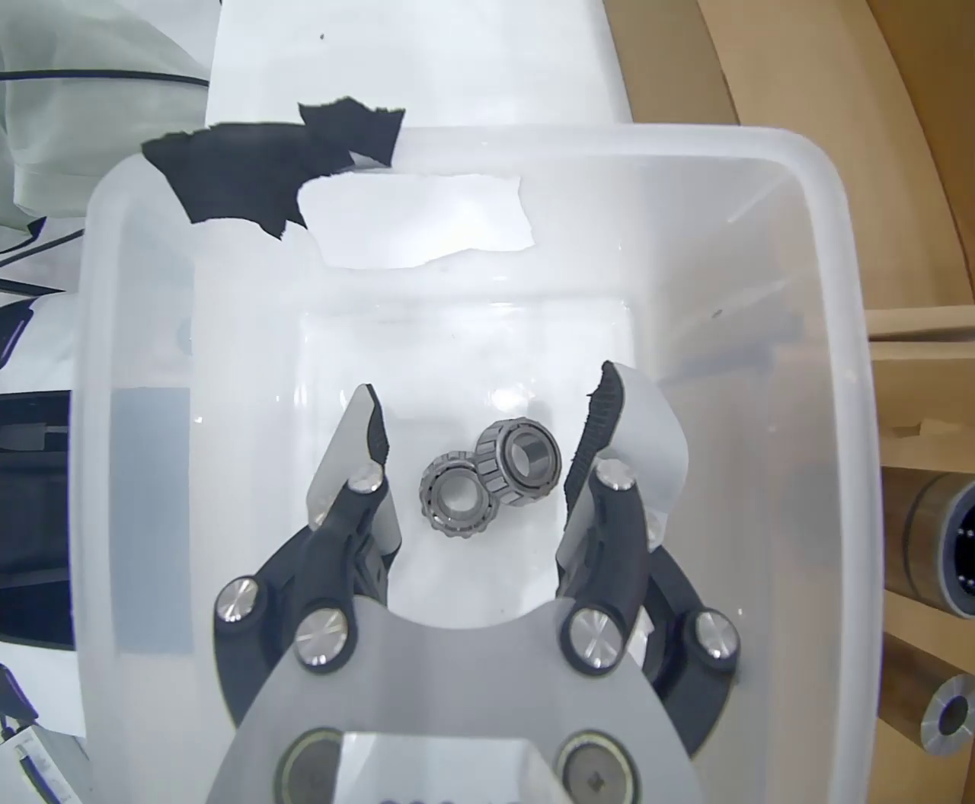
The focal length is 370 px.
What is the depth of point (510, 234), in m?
0.125
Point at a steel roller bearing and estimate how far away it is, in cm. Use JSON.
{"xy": [516, 456], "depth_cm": 15.1}
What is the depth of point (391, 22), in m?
0.197
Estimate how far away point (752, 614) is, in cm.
10.8
